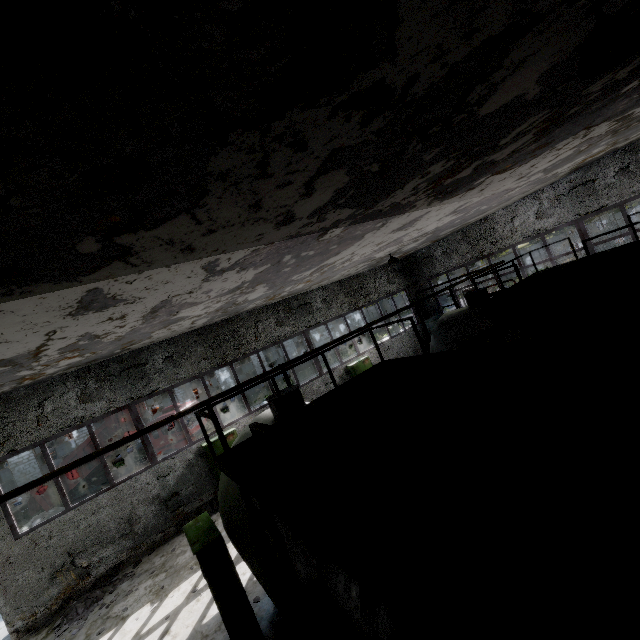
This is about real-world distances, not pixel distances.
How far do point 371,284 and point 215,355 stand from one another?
9912mm

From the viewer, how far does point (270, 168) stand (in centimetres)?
327

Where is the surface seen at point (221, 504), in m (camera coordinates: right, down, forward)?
(-2.05, 3.84, 6.66)

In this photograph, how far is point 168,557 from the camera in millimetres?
10406

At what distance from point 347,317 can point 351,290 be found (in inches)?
1148

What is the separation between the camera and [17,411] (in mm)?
10250

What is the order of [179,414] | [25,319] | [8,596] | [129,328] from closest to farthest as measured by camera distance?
1. [25,319]
2. [179,414]
3. [129,328]
4. [8,596]

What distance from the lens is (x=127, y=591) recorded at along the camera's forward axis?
31.1ft

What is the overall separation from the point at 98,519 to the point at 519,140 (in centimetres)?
1561

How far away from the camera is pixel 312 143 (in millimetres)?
3125

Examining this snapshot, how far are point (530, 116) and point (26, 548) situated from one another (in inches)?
648

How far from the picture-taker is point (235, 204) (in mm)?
3740

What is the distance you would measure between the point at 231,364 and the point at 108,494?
607 centimetres

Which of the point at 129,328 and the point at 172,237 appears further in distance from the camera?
the point at 129,328

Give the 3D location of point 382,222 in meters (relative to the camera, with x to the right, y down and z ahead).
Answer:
(1.53, -2.39, 7.85)

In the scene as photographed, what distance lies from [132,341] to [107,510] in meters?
5.95

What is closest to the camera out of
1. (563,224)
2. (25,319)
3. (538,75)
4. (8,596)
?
(538,75)

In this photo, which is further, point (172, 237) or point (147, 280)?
point (147, 280)

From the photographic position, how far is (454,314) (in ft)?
36.6

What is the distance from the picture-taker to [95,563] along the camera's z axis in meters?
10.4

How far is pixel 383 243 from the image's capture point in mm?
11227

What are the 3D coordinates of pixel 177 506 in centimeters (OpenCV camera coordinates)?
(-530, 693, 1189)
